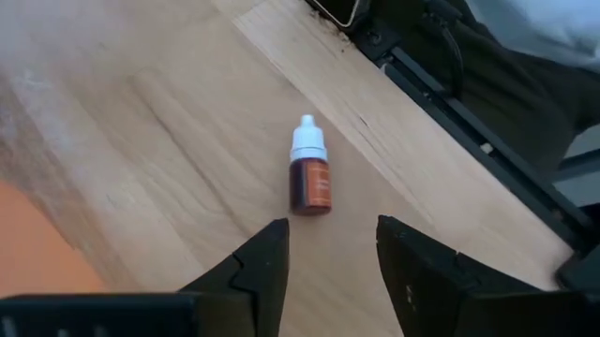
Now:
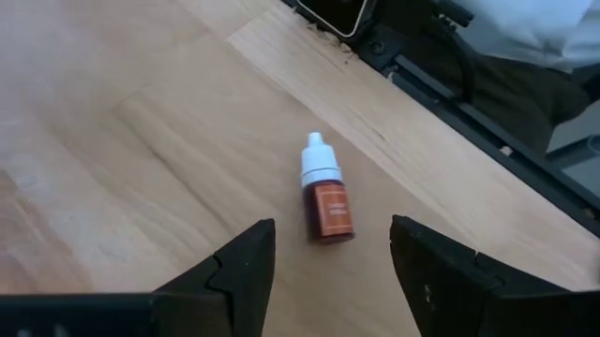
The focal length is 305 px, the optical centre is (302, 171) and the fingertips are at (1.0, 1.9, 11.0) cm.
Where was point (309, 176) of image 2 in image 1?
[299, 152]
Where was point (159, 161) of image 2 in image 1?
[163, 128]
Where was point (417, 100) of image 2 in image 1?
[406, 93]
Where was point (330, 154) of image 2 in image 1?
[319, 136]
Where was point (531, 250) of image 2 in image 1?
[491, 243]
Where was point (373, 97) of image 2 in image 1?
[364, 86]
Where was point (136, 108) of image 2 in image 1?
[147, 81]
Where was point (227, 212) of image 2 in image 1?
[216, 178]
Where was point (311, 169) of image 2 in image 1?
[301, 147]
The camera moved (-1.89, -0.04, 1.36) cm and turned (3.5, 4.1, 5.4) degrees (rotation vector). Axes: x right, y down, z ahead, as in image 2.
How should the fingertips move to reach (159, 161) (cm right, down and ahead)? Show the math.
Match in image 1: (163, 128)
Lens distortion: small
Without the rotation = (163, 128) rotated by (-3.5, -4.1, -5.4) degrees = (134, 160)
Parallax in x = 134 − 159 = -25 px
Pixels from centre = 134 − 302 = -168 px
Depth = (focal length × move right − pixels from centre × move ahead) / parallax = (305 × (-1.89) − (-168) × 1.36) / (-25) = (-576.45 − (-228.48)) / (-25) = -347.97 / (-25) = 13.9 cm
Right of the camera = (x − centre x) × depth / focal length = (159 − 302) × 13.9 / 305 = -6.5 cm
Down from the camera = (y − centre y) × depth / focal length = (161 − 171) × 13.9 / 305 = -0.5 cm
From the fingertips = (right, down, depth) − fingertips = (-6.5, -0.5, 13.9) − (1.0, 1.9, 11.0) = (-7.5, -2.4, 2.9) cm
Between the fingers? no
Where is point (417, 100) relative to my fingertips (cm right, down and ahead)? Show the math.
Match in image 1: (406, 93)
Lens distortion: small
Without the rotation = (406, 93) rotated by (-3.5, -4.1, -5.4) degrees = (374, 106)
Parallax in x = 374 − 417 = -43 px
Pixels from centre = 374 − 302 = 72 px
Depth = (focal length × move right − pixels from centre × move ahead) / parallax = (305 × (-1.89) − 72 × 1.36) / (-43) = (-576.45 − 97.92) / (-43) = -674.37 / (-43) = 15.7 cm
Right of the camera = (x − centre x) × depth / focal length = (417 − 302) × 15.7 / 305 = 5.9 cm
Down from the camera = (y − centre y) × depth / focal length = (100 − 171) × 15.7 / 305 = -3.7 cm
From the fingertips = (right, down, depth) − fingertips = (5.9, -3.7, 15.7) − (1.0, 1.9, 11.0) = (4.9, -5.6, 4.7) cm
Between the fingers? no
